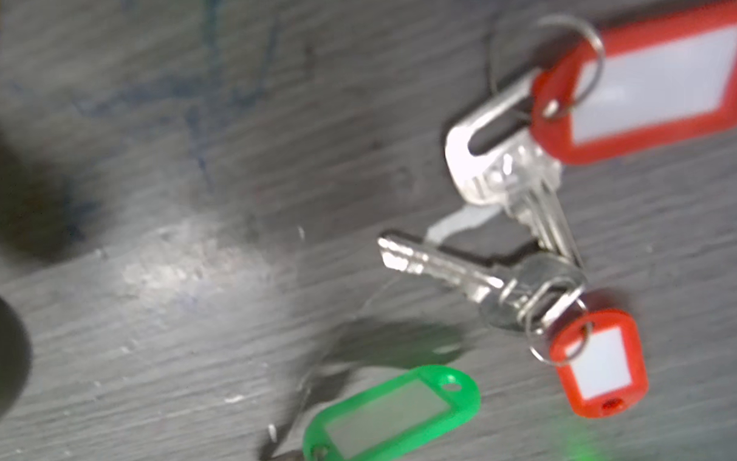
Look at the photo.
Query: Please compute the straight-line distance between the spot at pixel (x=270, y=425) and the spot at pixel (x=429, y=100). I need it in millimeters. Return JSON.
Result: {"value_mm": 99}
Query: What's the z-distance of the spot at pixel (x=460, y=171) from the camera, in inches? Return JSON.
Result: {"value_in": 3.5}
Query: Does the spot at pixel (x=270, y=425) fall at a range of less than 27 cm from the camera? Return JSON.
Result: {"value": true}
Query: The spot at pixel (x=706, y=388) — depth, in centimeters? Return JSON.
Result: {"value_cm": 13.5}
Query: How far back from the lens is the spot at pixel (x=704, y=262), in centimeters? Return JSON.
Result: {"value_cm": 10.9}
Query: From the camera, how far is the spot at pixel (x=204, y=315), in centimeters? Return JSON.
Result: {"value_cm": 9.9}
